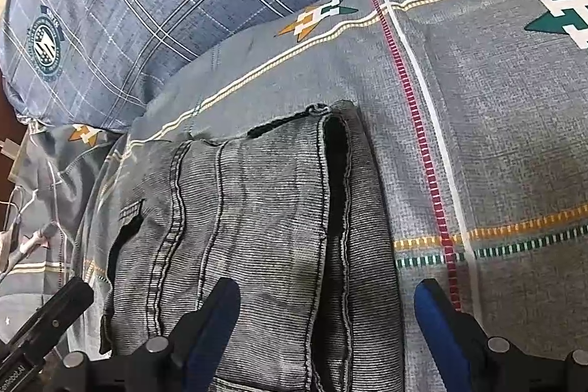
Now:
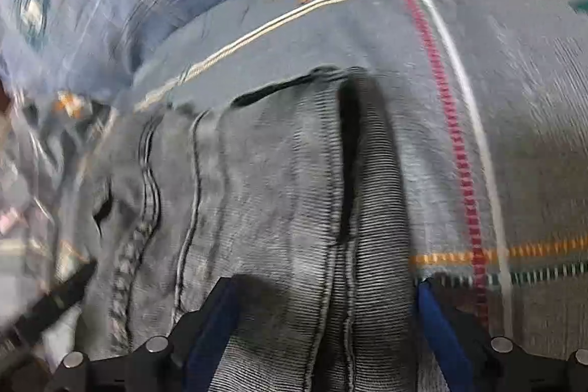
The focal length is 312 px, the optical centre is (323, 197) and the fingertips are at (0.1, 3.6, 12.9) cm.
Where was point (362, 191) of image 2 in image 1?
[350, 195]
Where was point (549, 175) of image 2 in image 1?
[500, 173]
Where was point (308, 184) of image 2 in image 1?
[305, 192]
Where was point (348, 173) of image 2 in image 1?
[337, 183]
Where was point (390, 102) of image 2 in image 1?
[372, 126]
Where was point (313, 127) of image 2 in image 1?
[308, 150]
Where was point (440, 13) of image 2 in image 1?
[412, 47]
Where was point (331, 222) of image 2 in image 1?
[322, 220]
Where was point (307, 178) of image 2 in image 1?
[305, 188]
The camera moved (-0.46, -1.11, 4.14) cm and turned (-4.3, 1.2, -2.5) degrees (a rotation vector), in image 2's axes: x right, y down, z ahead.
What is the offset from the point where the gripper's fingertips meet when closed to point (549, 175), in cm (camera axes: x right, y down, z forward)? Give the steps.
Match in image 1: (500, 173)
Lens distortion: too large to triangulate
Depth by eye: about 11.1 cm
Right of the camera: about 10.0 cm
Down from the camera: about -1.0 cm
Offset = (right, down, depth) - fingertips = (10.0, -1.0, 11.1) - (0.1, 3.6, 12.9) = (9.9, -4.6, -1.8) cm
Would the fingertips close on that exact spot? no
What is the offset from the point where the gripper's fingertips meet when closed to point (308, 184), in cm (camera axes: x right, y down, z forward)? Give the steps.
Match in image 1: (305, 192)
Lens distortion: small
Without the rotation = (305, 192) rotated by (4.3, -1.2, 2.5) degrees = (299, 168)
Disparity in y = 168 - 184 = -16 px
Pixels from centre = 168 - 197 = -29 px
Depth = (focal length * move down - pixels from centre * move ahead) / disparity = (312 * (-1.11) - (-29) * 4.14) / (-16) = (-346.32 - (-120.06)) / (-16) = -226.26 / (-16) = 14.1 cm
Right of the camera = (x - centre x) * depth / focal length = (308 - 323) * 14.1 / 312 = -0.7 cm
Down from the camera = (y - centre y) * depth / focal length = (184 - 197) * 14.1 / 312 = -0.6 cm
Offset = (right, down, depth) - fingertips = (-0.7, -0.6, 14.1) - (0.1, 3.6, 12.9) = (-0.8, -4.2, 1.2) cm
Would the fingertips close on that exact spot? no
